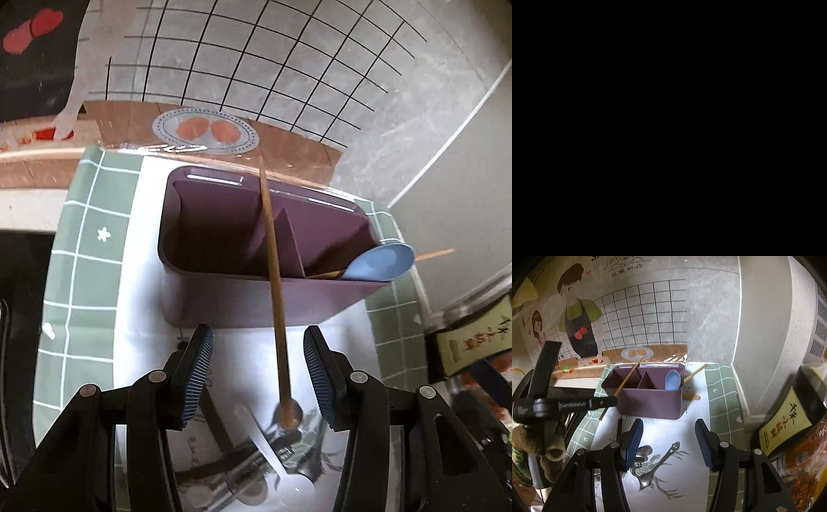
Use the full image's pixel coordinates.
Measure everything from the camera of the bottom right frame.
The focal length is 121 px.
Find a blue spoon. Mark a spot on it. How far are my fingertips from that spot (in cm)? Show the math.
Where the fingertips would meet: pixel (670, 423), depth ≈ 12.9 cm
Blue spoon: pixel (672, 380), depth ≈ 23.8 cm
Forward = object depth - fingertip depth = 23.8 - 12.9 = 10.9 cm
Right of the fingertips ≈ 0.6 cm
Down from the fingertips ≈ -5.5 cm
Straight-line distance = sqrt(forward^2 + right^2 + down^2) = sqrt(10.9^2 + 0.6^2 + (-5.5)^2) = 12.2 cm
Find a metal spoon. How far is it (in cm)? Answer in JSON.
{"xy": [658, 465], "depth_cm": 23.1}
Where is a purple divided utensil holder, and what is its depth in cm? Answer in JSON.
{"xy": [650, 402], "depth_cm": 26.7}
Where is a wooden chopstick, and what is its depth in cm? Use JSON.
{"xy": [626, 379], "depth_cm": 26.1}
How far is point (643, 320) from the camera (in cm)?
29.9
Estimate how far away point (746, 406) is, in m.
0.242
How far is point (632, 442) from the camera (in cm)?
8.4
